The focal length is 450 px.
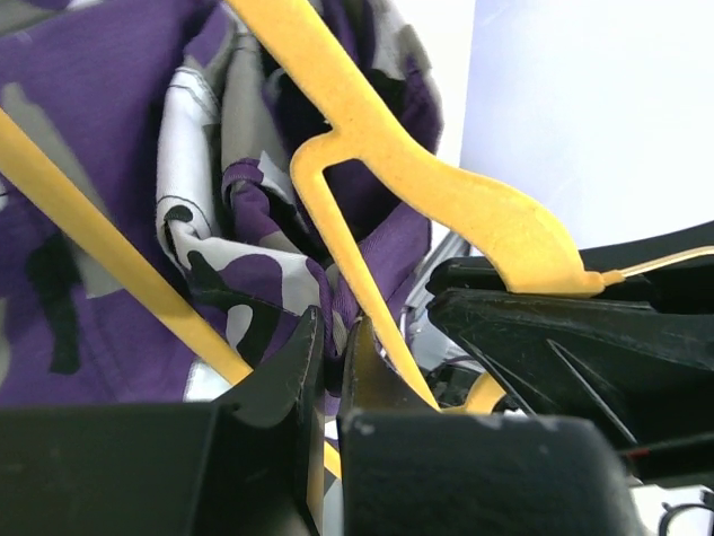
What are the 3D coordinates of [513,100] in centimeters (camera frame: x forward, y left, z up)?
(56.7, -20.0, 21.3)

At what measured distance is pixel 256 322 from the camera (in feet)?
0.478

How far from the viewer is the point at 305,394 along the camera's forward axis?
3.25 inches

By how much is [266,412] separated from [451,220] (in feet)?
0.229

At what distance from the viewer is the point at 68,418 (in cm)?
3.2

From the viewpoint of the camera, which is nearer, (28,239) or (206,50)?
(28,239)

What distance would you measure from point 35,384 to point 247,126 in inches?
4.53

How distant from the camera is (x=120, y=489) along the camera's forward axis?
2.9 cm

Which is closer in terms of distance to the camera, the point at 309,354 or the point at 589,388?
the point at 309,354

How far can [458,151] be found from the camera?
0.570m

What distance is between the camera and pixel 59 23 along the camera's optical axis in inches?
5.31

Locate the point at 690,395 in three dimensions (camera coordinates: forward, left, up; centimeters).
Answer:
(14.0, -10.6, -4.1)

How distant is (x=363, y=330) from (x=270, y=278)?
3.7 cm

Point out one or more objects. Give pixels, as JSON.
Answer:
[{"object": "trousers", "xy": [73, 177]}]

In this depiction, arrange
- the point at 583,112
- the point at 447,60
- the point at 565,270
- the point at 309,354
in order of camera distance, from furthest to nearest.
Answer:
the point at 583,112 → the point at 447,60 → the point at 565,270 → the point at 309,354

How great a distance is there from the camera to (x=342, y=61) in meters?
0.088

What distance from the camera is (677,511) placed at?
38.5 centimetres

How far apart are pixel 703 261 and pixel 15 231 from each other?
208mm
